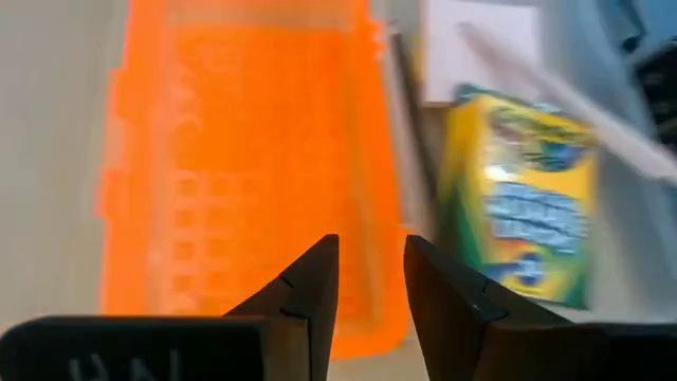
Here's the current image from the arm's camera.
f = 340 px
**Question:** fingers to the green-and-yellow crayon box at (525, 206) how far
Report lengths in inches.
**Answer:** approx 3.8 in

